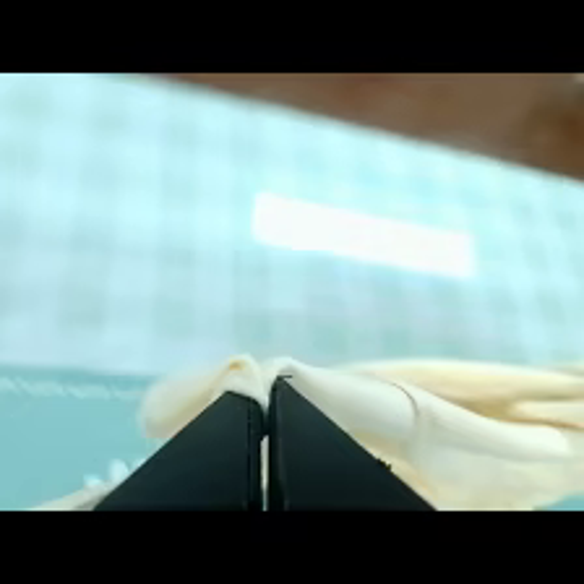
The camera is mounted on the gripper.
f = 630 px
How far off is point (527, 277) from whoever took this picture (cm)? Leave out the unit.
75.9
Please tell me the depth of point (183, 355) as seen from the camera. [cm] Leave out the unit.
53.5
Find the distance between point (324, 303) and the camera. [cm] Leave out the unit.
62.2
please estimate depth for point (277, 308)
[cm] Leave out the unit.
59.7
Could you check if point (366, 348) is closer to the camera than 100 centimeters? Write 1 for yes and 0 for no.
1
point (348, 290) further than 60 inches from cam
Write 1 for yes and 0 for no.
0
